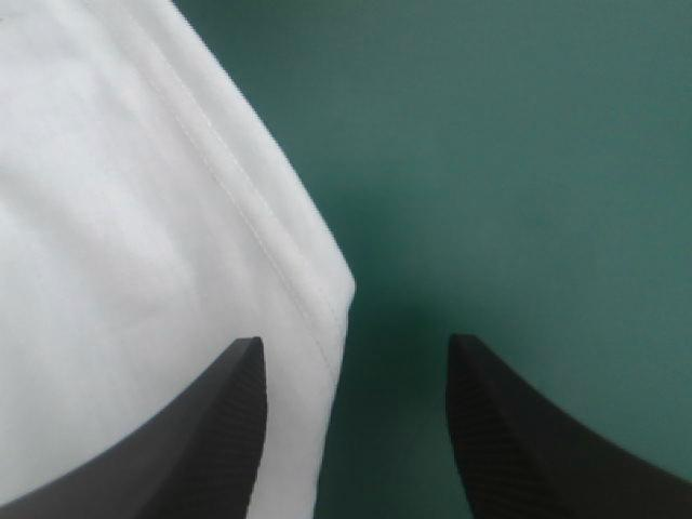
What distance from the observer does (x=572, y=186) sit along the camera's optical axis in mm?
147

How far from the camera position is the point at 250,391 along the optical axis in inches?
4.17

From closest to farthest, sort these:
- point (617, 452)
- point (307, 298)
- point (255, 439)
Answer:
point (617, 452), point (255, 439), point (307, 298)

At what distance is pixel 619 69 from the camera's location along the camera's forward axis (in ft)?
0.48

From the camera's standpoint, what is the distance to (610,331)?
14.7 centimetres

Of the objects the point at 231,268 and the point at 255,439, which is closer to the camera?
the point at 255,439

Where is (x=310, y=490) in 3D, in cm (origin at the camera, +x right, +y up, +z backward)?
(-0.9, -6.9, -14.6)

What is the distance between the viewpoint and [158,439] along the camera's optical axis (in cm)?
7.9

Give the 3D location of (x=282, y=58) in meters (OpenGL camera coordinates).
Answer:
(-0.017, 0.048, -0.147)

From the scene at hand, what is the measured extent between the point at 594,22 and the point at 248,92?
9.7 centimetres

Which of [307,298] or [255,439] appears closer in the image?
[255,439]

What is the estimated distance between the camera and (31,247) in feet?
0.47

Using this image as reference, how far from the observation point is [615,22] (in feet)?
0.48

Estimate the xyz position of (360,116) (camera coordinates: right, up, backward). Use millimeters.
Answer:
(4, 33, -147)

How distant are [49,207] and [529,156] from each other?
13.0 cm

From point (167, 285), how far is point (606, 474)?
4.45 inches

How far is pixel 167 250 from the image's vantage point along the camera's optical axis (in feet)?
0.48

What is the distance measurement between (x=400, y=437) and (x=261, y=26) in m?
0.12

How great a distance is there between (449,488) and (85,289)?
112 millimetres

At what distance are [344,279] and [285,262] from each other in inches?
0.65

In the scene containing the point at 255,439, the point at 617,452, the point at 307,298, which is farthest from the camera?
the point at 307,298

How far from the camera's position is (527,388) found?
3.65 inches

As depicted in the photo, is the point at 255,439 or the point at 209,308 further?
the point at 209,308
